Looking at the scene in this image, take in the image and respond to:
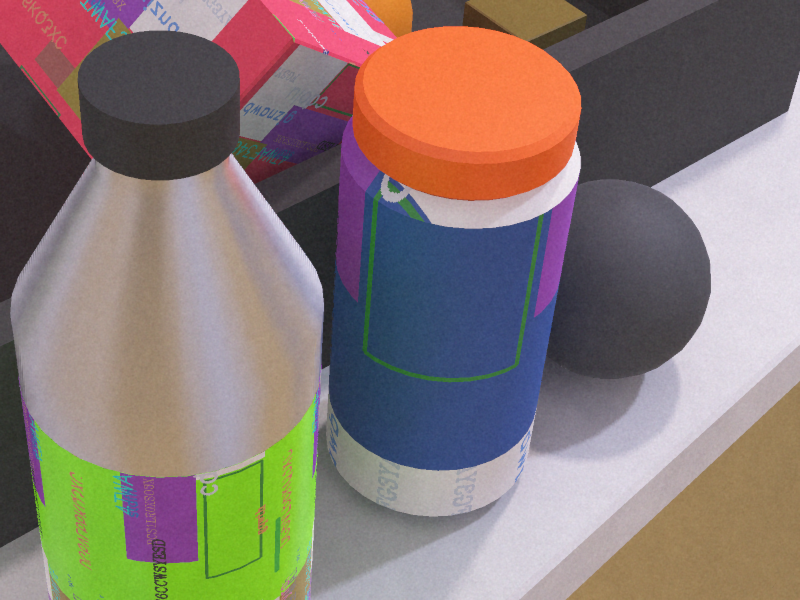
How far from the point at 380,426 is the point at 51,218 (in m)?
0.169

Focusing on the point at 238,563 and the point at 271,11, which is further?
the point at 271,11

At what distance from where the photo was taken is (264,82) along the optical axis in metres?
0.426

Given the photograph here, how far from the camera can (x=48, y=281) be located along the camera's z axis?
0.321 metres

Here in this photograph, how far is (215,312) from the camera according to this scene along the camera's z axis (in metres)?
0.314

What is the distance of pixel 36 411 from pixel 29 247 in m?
0.216

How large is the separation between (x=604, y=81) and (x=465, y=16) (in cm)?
10.1

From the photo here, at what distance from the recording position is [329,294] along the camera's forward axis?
0.491 metres

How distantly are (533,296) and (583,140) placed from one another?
13.8 centimetres

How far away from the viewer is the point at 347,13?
495 mm

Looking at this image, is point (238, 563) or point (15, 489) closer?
point (238, 563)

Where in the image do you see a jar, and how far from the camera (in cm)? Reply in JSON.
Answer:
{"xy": [448, 265], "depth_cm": 39.7}

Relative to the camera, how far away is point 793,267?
564 mm

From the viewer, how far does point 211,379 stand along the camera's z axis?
12.47 inches

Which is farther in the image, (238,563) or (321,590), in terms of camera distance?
(321,590)

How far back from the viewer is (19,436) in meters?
0.431

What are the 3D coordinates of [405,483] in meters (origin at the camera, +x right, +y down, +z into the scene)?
(0.002, 0.052, 0.456)

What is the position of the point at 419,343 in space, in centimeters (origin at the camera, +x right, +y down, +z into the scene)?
(0.5, 1.1, 41.7)

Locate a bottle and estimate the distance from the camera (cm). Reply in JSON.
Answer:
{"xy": [169, 348], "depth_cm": 31.3}
